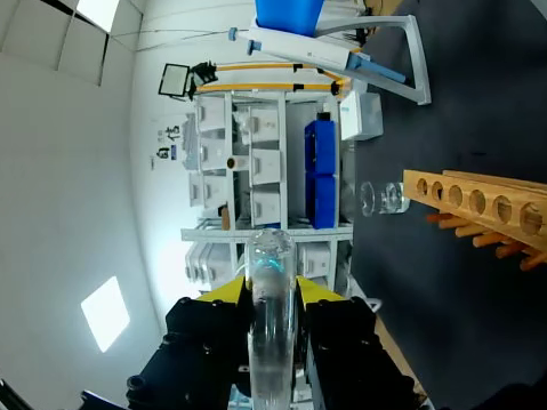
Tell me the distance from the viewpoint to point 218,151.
Approximately 1.86 m.
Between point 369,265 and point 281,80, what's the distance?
Approximately 2.05 m.
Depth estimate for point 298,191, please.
Approximately 2.43 m.
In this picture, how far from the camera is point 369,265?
Approximately 0.61 m.
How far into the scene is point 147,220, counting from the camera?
Approximately 2.51 m.
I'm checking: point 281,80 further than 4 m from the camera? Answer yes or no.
No.
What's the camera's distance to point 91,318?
Approximately 1.51 m.
